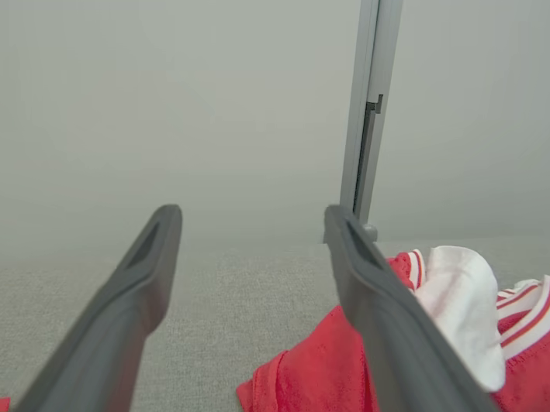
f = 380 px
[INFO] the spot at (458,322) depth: 23.0 cm
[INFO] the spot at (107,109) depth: 62.2 cm
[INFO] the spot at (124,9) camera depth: 56.4 cm
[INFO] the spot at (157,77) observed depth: 61.1 cm
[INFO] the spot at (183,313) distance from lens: 33.3 cm
